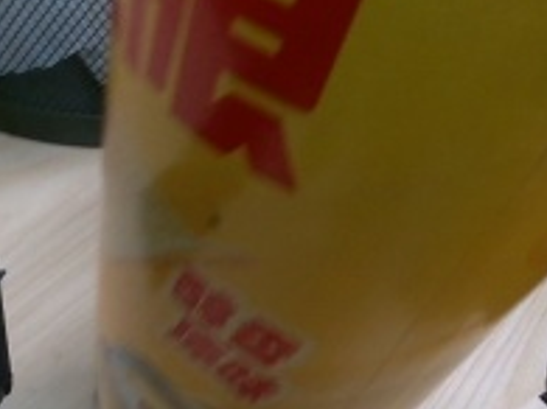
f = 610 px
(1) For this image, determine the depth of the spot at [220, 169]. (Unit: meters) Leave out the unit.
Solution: 0.071
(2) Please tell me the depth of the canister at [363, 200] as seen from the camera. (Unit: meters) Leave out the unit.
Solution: 0.068
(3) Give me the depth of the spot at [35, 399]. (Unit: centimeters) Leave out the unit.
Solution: 16.4
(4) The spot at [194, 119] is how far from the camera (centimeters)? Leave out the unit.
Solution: 6.9
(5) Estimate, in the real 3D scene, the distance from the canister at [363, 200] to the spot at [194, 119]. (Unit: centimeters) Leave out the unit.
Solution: 2.1
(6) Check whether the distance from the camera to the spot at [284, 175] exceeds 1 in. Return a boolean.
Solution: True
